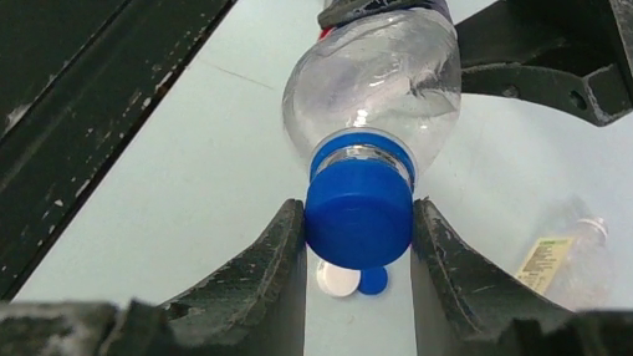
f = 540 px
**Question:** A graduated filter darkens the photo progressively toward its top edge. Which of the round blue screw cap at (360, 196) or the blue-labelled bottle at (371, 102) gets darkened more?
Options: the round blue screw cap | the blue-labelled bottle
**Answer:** the blue-labelled bottle

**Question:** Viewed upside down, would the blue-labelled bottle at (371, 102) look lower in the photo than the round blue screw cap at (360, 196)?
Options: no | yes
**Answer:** yes

